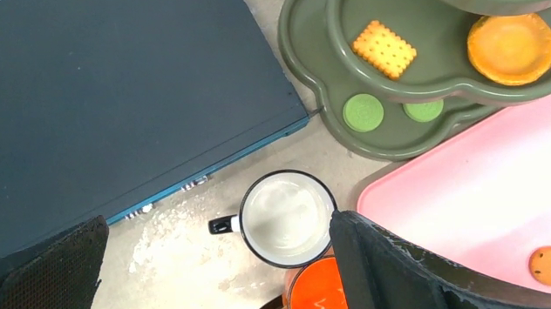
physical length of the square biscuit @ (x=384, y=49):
47 mm
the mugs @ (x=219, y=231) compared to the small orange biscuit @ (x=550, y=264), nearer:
the mugs
